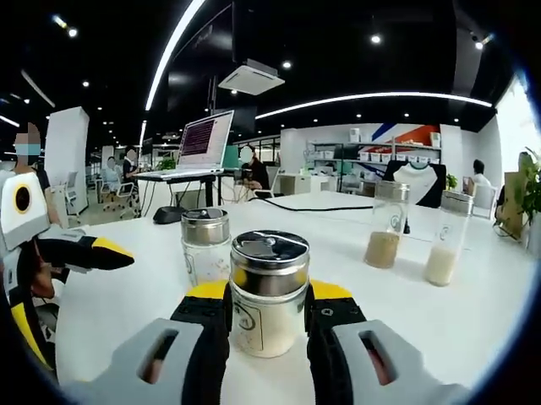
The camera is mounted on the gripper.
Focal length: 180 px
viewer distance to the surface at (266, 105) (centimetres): 475.4
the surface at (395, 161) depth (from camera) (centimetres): 94.5
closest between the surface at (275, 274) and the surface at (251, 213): surface at (275, 274)
